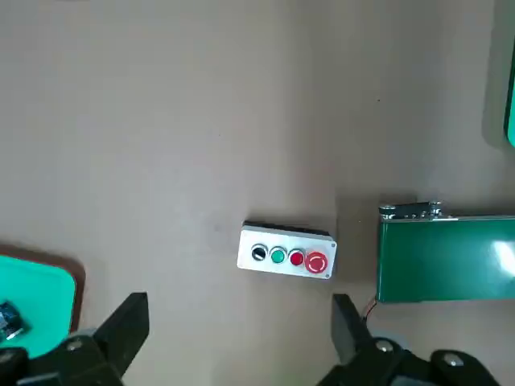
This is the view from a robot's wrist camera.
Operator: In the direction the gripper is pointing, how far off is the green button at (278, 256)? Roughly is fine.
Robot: 0.38 m more.
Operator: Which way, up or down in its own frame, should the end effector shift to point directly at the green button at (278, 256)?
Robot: For pointing at the green button at (278, 256), the required vertical shift in the tool frame is down.
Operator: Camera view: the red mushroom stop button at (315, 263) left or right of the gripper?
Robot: The red mushroom stop button at (315, 263)? right.
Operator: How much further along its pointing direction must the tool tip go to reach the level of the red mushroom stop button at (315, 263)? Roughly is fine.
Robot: About 0.37 m, forward only.
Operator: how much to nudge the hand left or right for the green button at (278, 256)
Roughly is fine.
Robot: 0.04 m right to line up with the green button at (278, 256).
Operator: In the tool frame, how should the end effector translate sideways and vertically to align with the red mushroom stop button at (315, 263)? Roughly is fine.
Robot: The sideways and vertical offset from the gripper's axis to the red mushroom stop button at (315, 263) is 0.10 m right and 0.11 m down.
